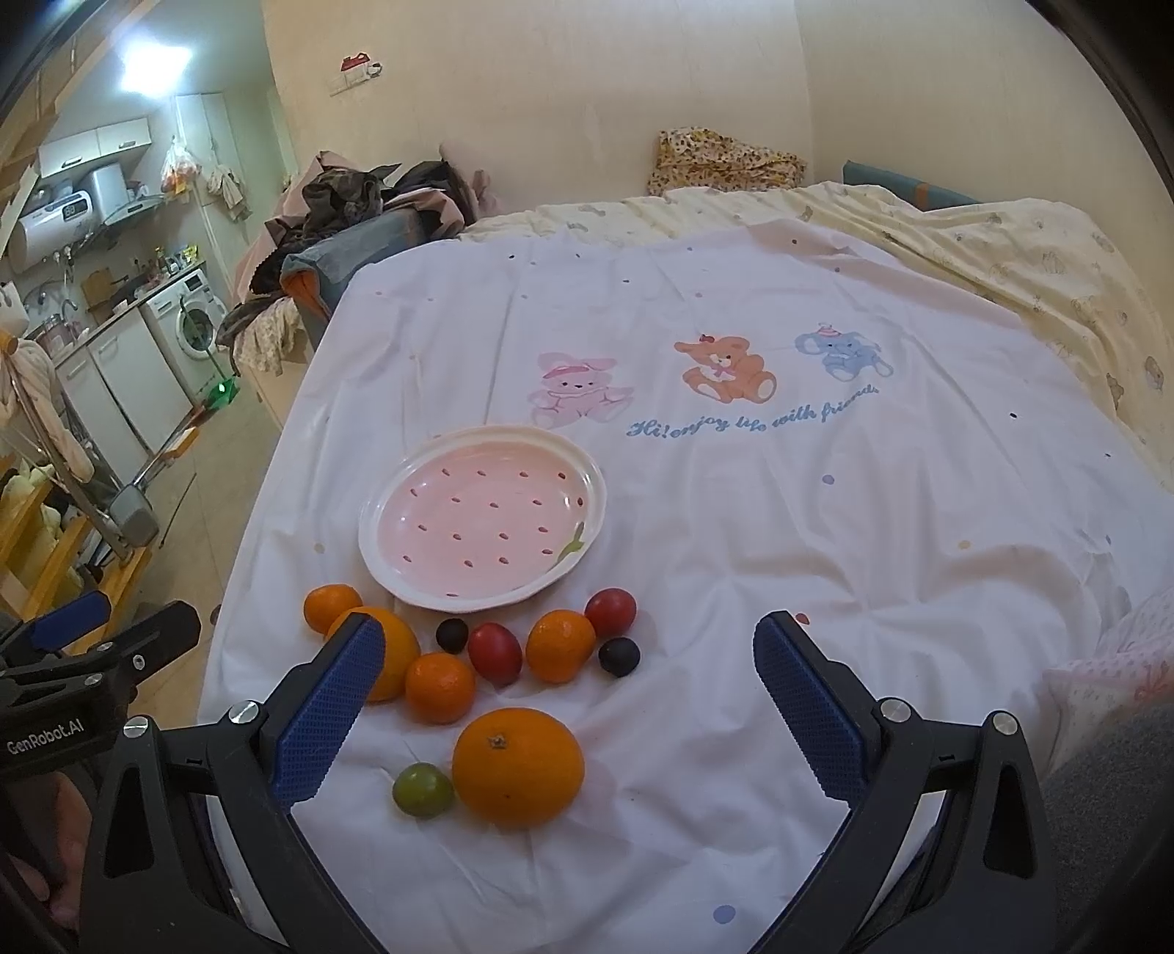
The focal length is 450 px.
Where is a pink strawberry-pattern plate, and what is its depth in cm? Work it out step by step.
Position in the image: (383, 530)
Opposite edges: (358, 544), (606, 493)
Size in pixels = √((606 - 358)² + (544 - 493)²) = 253 px
True size ≈ 19.9 cm
Depth = focal length · true size / size in pixels = 450 · 19.9 / 253 = 35.4 cm
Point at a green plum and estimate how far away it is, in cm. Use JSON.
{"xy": [423, 788], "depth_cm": 18.5}
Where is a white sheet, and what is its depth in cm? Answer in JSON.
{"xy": [808, 552], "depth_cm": 28.5}
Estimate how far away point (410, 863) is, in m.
0.165
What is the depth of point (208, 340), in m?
2.041
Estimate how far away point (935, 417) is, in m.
0.342
